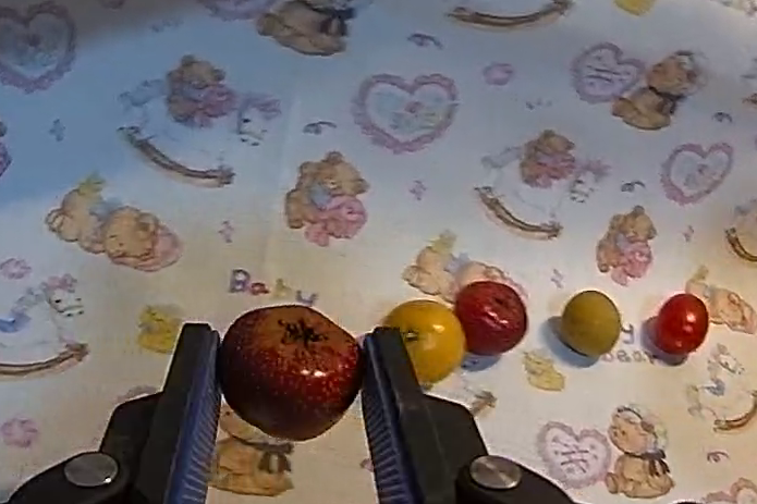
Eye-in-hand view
1. gripper aperture needed for the small red fruit at pixel (289, 366)?
2.5 centimetres
2. Which is farther out, the small red fruit at pixel (289, 366) or the yellow fruit at pixel (428, 327)?
The yellow fruit
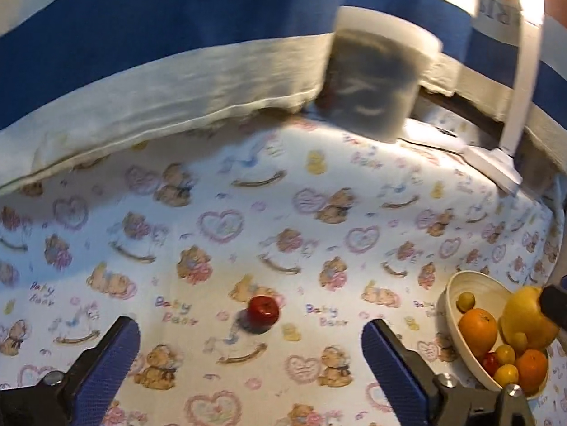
3. Which is farther out, the red berry at pixel (263, 313) or the white plate?
The white plate
